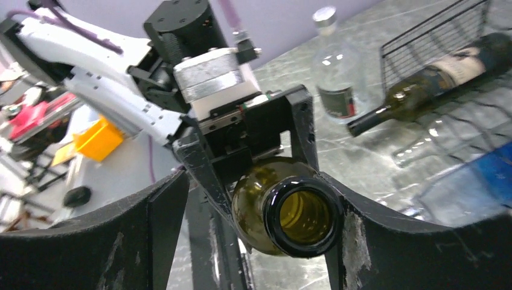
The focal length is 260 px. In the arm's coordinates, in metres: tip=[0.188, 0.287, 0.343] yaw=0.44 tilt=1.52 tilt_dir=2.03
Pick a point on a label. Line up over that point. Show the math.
Label: pixel (336, 99)
Spot straight below the gripper: (342, 279)
Gap right in the image ≈ 0.054 m (measured in the arm's xy plane; from this camera angle, the point appears left of the landing spot)
Gap up in the image ≈ 0.280 m
Image right, in the arm's axes = (cos(yaw), sin(yaw)) = (cos(0.44), sin(0.44)) = (0.905, 0.426)
Image up, in the arm's axes = (-sin(yaw), cos(yaw)) = (-0.426, 0.905)
Move = gap right * image right + gap up * image up = 0.054 * (0.905, 0.426) + 0.280 * (-0.426, 0.905) = (-0.070, 0.276) m
New position = tip + move = (0.188, 0.287) + (-0.070, 0.276) = (0.118, 0.563) m
Length of the move = sqrt((-0.070)^2 + 0.276^2) = 0.285 m
Lined up to begin with (within 0.02 m)? 0.285 >= 0.02, so no
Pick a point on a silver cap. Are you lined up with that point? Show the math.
Silver cap: pixel (324, 16)
Spot straight below the gripper: (342, 279)
Gap right in the image ≈ 0.067 m (measured in the arm's xy plane; from this camera angle, the point appears left of the landing spot)
Gap up in the image ≈ 0.311 m
Image right, in the arm's axes = (cos(yaw), sin(yaw)) = (cos(0.44), sin(0.44)) = (0.905, 0.426)
Image up, in the arm's axes = (-sin(yaw), cos(yaw)) = (-0.426, 0.905)
Move = gap right * image right + gap up * image up = 0.067 * (0.905, 0.426) + 0.311 * (-0.426, 0.905) = (-0.072, 0.310) m
New position = tip + move = (0.188, 0.287) + (-0.072, 0.310) = (0.116, 0.597) m
Length of the move = sqrt((-0.072)^2 + 0.310^2) = 0.318 m
Lined up (within 0.02 m)? 0.318 >= 0.02, so no
